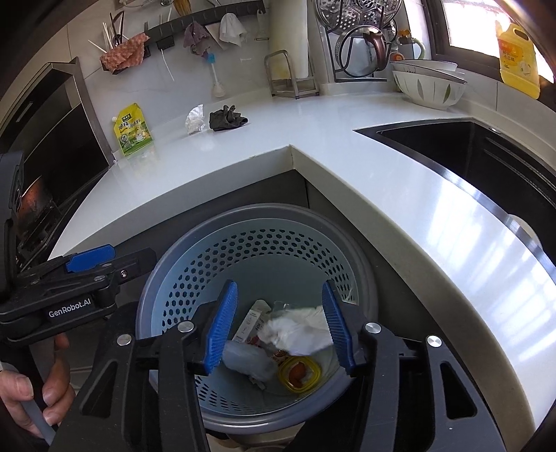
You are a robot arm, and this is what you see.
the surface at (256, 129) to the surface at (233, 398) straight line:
42.4 centimetres
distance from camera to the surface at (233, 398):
22.2 centimetres
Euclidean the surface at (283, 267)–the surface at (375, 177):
21.9 centimetres
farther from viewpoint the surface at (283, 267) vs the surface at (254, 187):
the surface at (283, 267)
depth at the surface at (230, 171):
25.3 centimetres
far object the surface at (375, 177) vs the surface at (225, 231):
the surface at (225, 231)
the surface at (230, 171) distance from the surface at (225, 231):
9.0 centimetres
